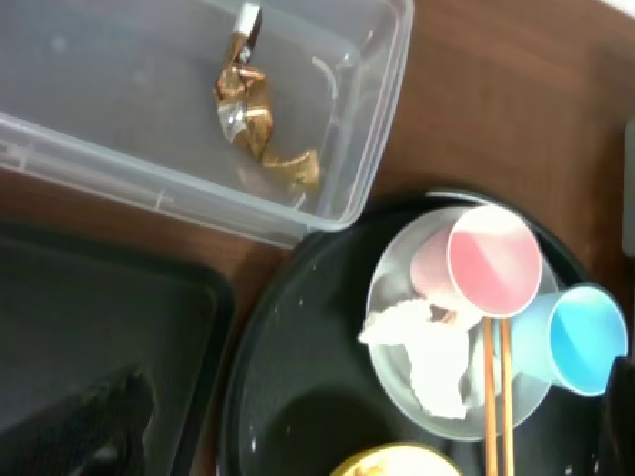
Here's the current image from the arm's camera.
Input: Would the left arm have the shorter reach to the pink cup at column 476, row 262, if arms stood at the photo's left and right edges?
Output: no
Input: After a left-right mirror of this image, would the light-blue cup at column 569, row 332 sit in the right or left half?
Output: left
